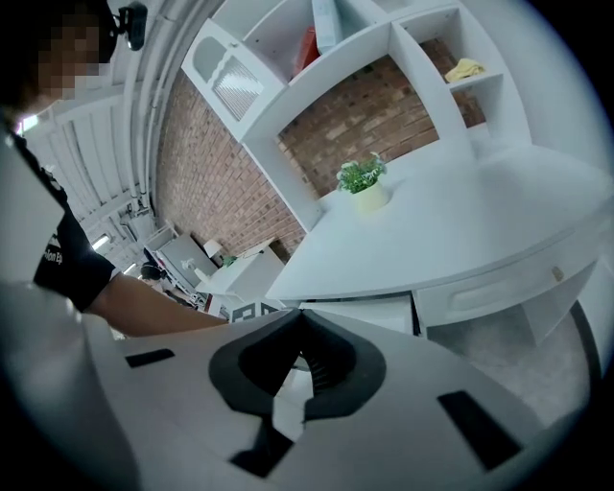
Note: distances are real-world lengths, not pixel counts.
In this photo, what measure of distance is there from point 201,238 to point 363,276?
2417 mm

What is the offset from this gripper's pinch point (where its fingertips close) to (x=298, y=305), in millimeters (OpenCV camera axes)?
(-13, 187, 391)

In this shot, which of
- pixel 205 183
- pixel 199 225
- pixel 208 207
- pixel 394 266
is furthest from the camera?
pixel 199 225

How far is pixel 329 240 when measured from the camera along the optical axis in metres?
0.49

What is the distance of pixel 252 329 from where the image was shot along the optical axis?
0.231 feet

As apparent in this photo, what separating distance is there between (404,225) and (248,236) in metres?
1.38

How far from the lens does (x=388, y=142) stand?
0.56m

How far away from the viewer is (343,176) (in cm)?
50.4

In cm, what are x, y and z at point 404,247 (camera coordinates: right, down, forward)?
(20.2, 1.7, 25.8)

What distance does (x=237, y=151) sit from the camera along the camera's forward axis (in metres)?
0.90

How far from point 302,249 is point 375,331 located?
1.647 ft

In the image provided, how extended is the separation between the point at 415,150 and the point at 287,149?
676 millimetres

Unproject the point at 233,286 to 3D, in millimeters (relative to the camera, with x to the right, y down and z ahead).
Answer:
(-459, 305, 860)

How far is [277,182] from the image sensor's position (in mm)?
613

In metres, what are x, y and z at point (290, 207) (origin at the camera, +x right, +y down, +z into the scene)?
(-0.063, -0.144, 0.640)

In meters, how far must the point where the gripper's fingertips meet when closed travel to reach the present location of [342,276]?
0.23

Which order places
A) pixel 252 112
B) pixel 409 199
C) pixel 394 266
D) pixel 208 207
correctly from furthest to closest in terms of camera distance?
pixel 208 207 > pixel 252 112 > pixel 409 199 > pixel 394 266

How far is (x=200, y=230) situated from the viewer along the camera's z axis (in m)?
1.86

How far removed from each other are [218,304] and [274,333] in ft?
6.06

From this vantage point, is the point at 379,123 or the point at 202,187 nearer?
the point at 379,123

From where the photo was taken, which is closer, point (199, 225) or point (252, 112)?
point (252, 112)

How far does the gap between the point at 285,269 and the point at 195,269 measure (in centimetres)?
151.5

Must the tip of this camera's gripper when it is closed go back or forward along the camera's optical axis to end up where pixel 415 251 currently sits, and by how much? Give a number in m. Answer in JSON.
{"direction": "forward", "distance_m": 0.125}

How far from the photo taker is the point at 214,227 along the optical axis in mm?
1633

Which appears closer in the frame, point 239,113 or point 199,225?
point 239,113

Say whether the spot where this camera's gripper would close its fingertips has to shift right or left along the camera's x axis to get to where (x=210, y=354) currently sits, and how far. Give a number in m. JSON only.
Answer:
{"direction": "left", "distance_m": 0.030}

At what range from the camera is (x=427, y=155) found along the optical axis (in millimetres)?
452
